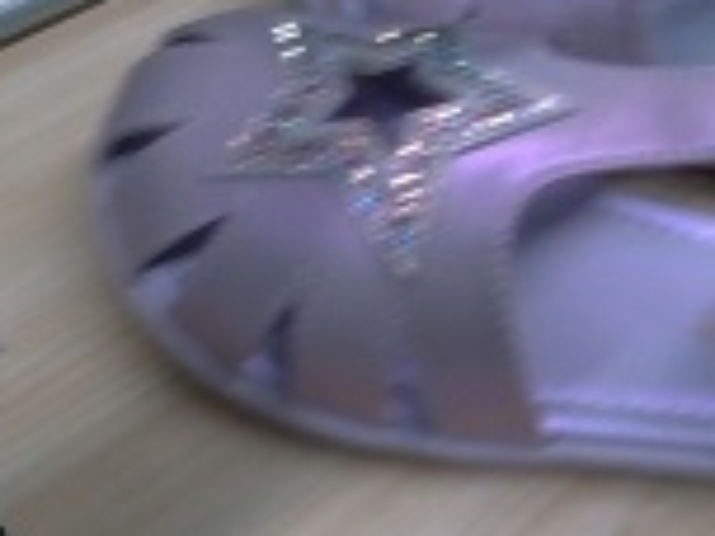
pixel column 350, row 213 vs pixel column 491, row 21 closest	pixel column 350, row 213
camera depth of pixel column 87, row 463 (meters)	0.166
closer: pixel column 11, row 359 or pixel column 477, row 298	pixel column 477, row 298
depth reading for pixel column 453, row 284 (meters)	0.147
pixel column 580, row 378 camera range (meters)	0.165
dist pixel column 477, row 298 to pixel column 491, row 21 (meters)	0.065
